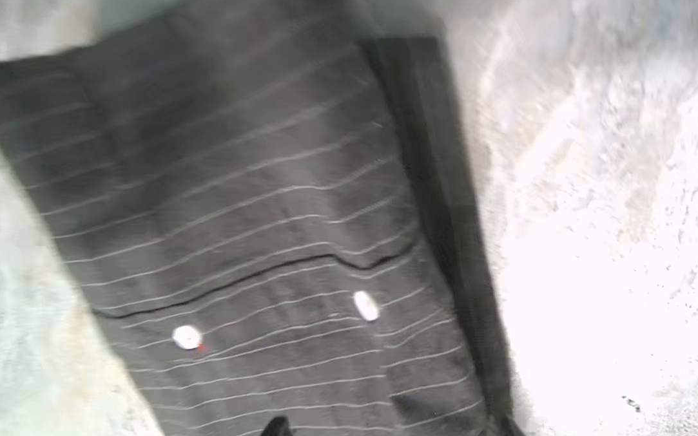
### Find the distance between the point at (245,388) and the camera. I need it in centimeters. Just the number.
22.3

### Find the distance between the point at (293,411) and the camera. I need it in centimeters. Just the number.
22.0

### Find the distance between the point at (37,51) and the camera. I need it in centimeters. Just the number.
29.2

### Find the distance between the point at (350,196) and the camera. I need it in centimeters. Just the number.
16.2

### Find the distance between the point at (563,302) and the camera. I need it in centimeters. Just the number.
18.0

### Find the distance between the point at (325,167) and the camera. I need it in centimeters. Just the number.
16.1

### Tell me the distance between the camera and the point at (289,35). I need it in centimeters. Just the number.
15.2

